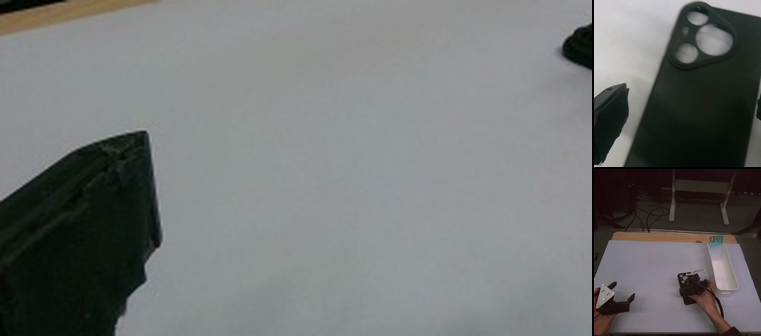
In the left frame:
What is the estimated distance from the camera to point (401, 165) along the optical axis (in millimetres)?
239

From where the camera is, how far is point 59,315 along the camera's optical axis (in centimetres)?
7.0

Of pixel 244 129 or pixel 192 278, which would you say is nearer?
pixel 192 278

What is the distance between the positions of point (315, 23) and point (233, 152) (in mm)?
145

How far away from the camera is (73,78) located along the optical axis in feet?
1.069

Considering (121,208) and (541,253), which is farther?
(541,253)

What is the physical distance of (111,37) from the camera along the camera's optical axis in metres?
0.364

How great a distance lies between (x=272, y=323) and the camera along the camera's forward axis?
18.5 centimetres

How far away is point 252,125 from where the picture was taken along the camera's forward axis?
0.273m

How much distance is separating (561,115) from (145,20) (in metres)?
0.300

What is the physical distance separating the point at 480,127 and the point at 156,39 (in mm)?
233

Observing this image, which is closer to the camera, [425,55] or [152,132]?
[152,132]

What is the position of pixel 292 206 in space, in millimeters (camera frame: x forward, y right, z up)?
(226, -1, -17)

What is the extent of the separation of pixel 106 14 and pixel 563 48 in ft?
1.109

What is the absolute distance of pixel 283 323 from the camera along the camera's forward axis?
0.185 meters

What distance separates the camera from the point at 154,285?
0.666 feet

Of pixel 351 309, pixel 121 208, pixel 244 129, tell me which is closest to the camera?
pixel 121 208

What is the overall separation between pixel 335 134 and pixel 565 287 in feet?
0.432

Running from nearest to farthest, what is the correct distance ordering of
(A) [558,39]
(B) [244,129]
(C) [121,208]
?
1. (C) [121,208]
2. (B) [244,129]
3. (A) [558,39]

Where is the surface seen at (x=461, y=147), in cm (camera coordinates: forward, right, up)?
(24.3, 8.5, 1.0)

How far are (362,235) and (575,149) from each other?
0.398 ft

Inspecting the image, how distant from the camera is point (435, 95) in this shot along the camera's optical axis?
0.278 meters

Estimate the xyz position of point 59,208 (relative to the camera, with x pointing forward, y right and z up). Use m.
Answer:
(0.071, -0.032, -0.005)
